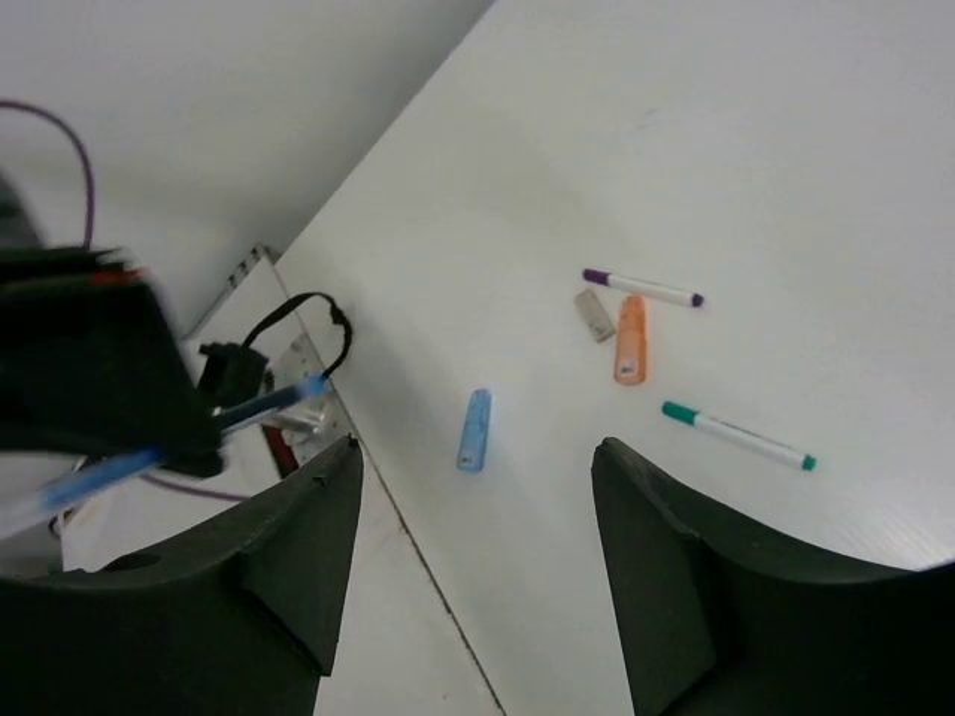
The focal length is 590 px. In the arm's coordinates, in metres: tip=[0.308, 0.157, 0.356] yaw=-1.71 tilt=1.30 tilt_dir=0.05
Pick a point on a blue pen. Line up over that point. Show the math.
Blue pen: pixel (472, 451)
Where the gripper would land: (746, 549)
Offset right in the image ≈ -0.240 m
Offset up in the image ≈ 0.106 m
Image right, in the arm's axes = (cos(yaw), sin(yaw)) = (cos(-1.71), sin(-1.71)) = (-0.139, -0.990)
Image up, in the arm's axes = (-sin(yaw), cos(yaw)) = (0.990, -0.139)
Move = offset right × image right + offset up × image up = -0.240 × (-0.139, -0.990) + 0.106 × (0.990, -0.139) = (0.138, 0.223) m
Target = tip + move = (0.308, 0.157) + (0.138, 0.223) = (0.446, 0.380) m
Length of the move = √(0.138² + 0.223²) = 0.262 m
Already lined up (within 0.02 m)? 0.262 ≥ 0.02, so no
